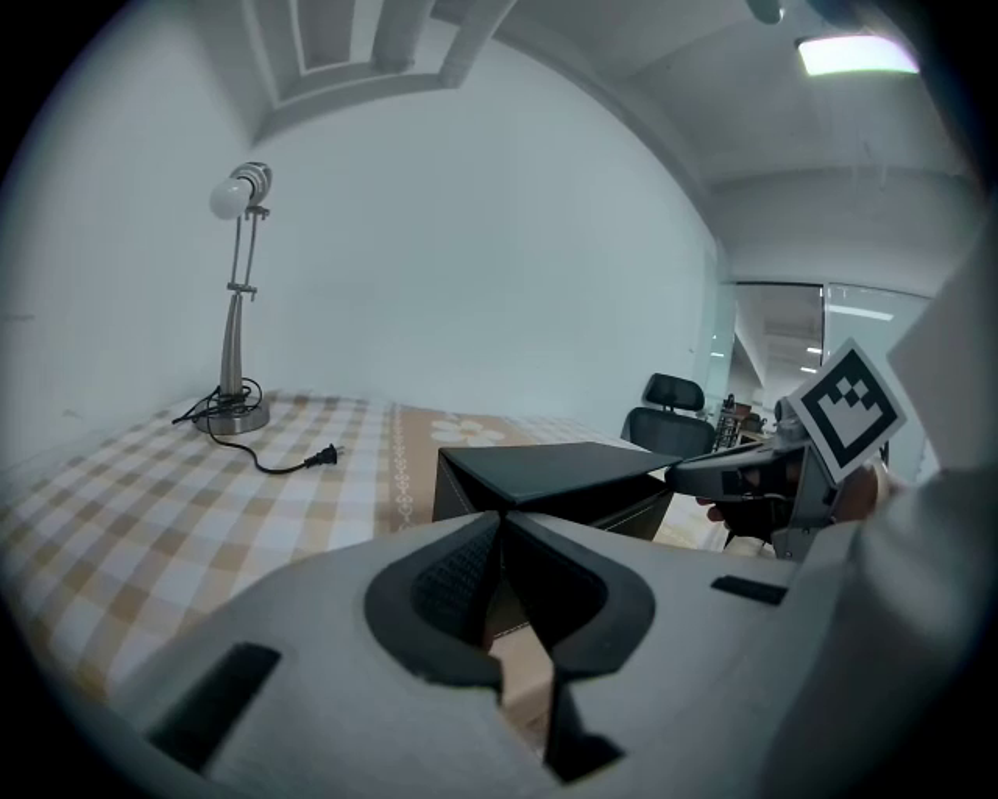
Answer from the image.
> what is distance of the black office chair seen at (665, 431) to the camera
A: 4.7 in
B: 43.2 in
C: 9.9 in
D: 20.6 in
B
